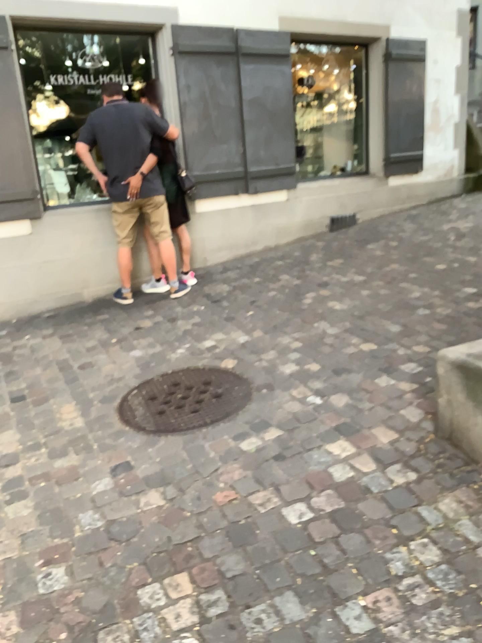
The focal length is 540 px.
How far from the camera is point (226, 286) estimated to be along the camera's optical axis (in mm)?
4543

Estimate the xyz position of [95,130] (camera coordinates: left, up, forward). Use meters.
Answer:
(1.11, 1.43, 4.07)

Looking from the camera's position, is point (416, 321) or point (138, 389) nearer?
point (138, 389)

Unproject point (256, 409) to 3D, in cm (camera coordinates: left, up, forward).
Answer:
(-7, -44, 263)

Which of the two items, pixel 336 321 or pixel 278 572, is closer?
pixel 278 572

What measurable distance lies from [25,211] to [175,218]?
119 cm

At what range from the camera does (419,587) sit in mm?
1624

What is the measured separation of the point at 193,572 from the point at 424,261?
360 centimetres

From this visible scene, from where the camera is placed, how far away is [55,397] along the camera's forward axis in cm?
295

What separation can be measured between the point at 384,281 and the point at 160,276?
1850mm

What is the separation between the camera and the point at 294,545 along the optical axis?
1796 mm

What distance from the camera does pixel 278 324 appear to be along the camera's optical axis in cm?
365

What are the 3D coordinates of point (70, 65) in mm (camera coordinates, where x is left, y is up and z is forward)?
(1382, 2046, 4344)

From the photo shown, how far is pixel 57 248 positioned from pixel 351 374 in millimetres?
2746

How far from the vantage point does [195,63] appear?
4.74m

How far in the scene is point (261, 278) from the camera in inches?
182

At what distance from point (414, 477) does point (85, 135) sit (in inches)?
135

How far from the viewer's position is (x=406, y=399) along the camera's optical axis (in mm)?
2568

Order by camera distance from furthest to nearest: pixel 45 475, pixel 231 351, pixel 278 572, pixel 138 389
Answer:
1. pixel 231 351
2. pixel 138 389
3. pixel 45 475
4. pixel 278 572

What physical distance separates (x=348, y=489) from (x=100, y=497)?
96cm

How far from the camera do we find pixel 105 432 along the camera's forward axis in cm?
256

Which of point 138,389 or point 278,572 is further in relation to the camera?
point 138,389

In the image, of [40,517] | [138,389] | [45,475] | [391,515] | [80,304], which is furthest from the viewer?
[80,304]
